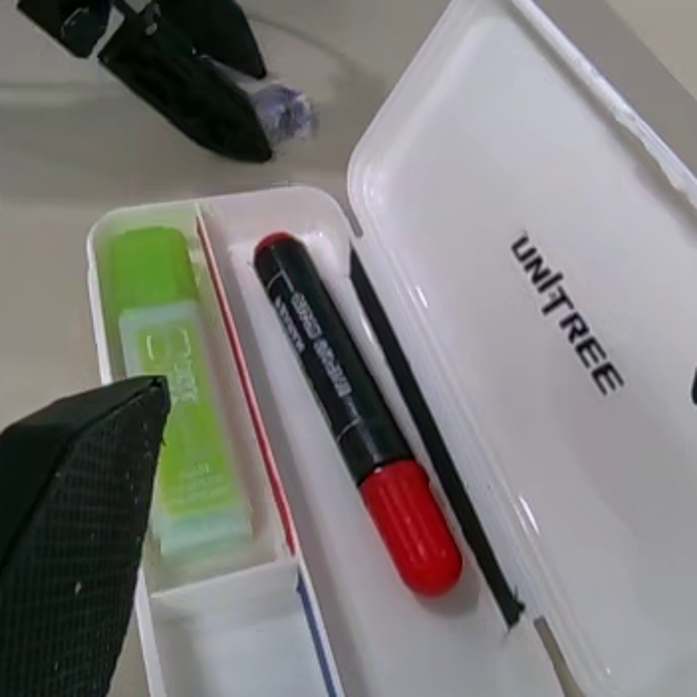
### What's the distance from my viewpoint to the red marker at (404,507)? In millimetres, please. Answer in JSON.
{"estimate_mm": 201}

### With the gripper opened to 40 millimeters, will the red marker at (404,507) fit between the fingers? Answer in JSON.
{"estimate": true}

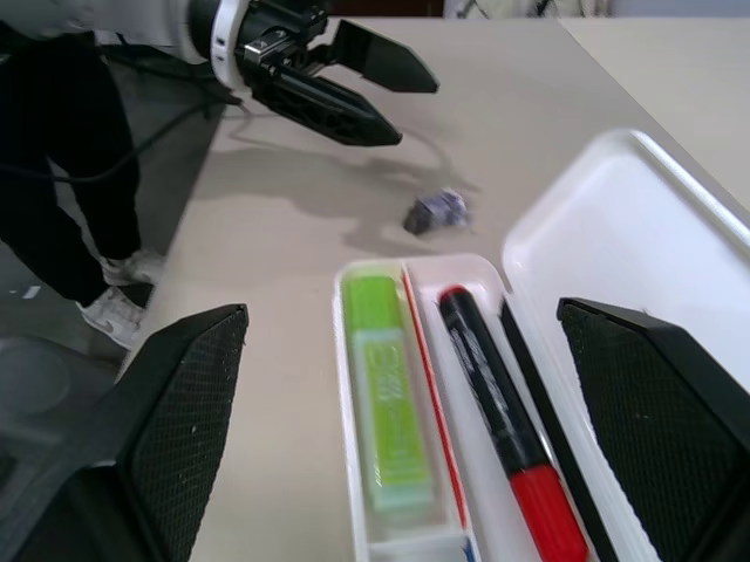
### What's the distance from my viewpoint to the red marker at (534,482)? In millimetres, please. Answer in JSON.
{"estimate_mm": 171}

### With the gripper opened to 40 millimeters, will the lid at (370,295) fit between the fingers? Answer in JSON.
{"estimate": true}

